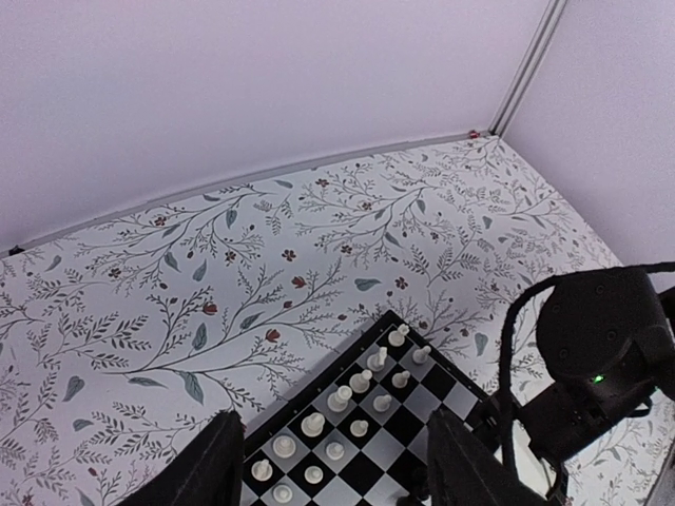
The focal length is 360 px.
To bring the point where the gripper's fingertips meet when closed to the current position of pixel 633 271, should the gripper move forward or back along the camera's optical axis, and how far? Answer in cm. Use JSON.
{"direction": "forward", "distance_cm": 4.6}

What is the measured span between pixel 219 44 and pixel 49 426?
449 mm

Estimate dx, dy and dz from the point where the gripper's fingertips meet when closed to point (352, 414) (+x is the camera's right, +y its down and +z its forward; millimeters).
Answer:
(17, 104, 217)

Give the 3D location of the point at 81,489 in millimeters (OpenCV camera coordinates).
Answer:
(-230, 221, 220)

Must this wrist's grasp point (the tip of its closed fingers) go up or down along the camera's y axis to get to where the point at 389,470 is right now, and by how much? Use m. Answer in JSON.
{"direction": "down", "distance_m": 0.150}

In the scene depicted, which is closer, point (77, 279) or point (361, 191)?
point (77, 279)

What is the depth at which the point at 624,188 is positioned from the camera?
573 millimetres

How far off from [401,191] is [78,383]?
1.655 ft

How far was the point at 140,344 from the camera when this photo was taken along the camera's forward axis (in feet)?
1.07

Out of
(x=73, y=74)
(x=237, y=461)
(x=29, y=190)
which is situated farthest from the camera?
(x=29, y=190)

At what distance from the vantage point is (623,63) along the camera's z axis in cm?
48.5

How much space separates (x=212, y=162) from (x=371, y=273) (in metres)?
0.27

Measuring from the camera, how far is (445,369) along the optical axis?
35.8cm

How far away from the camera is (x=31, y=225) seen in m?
0.36

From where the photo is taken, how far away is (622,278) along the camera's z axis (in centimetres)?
14.3

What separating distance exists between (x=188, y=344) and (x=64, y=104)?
297mm

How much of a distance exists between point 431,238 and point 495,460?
0.45m

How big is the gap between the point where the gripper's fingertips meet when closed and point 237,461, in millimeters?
32

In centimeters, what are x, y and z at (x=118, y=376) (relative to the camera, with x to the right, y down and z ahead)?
(-21.5, 12.8, 29.9)

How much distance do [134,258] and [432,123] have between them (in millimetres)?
594

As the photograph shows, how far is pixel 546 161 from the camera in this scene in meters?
0.73

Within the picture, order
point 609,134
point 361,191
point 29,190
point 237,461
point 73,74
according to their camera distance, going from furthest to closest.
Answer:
point 609,134 > point 361,191 > point 29,190 > point 73,74 > point 237,461

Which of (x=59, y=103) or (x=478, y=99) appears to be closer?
(x=59, y=103)

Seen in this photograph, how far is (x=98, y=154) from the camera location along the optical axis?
0.37 m

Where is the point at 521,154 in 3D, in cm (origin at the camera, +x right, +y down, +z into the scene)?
(46.1, -23.1, 78.6)

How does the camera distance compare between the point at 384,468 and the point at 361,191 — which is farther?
the point at 361,191

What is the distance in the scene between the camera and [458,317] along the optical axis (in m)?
0.42
